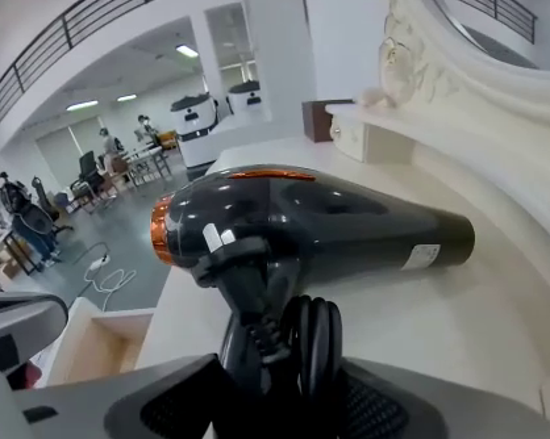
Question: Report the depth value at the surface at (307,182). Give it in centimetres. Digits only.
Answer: 12.3

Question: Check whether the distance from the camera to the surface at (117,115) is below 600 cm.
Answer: yes

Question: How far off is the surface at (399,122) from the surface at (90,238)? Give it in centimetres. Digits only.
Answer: 320.8

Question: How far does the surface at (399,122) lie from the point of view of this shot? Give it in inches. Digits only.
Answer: 9.0

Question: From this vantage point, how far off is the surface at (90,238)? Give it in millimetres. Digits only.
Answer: 2082

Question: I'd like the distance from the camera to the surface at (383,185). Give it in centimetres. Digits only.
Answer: 27.6

